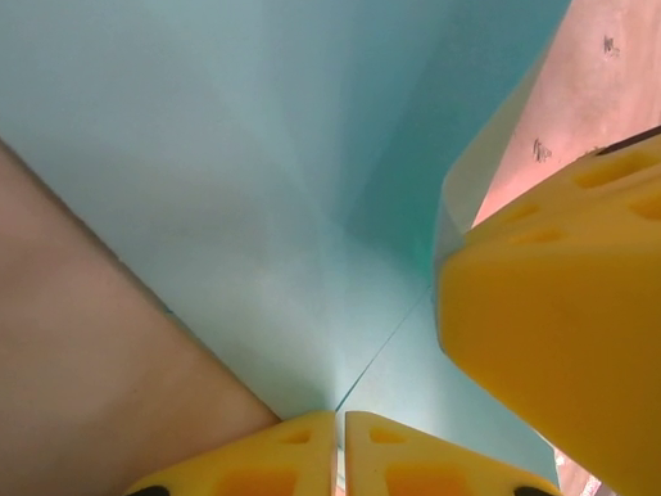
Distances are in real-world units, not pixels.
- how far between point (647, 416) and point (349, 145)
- 5.8 cm
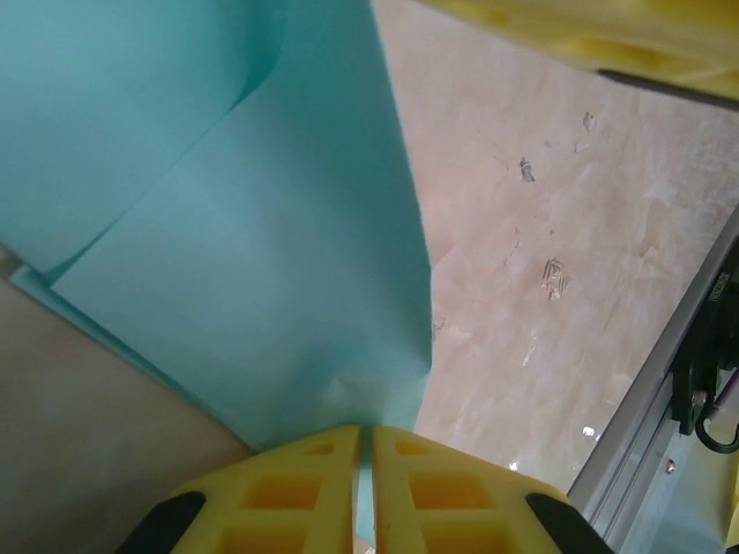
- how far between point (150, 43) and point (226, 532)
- 6.5 cm
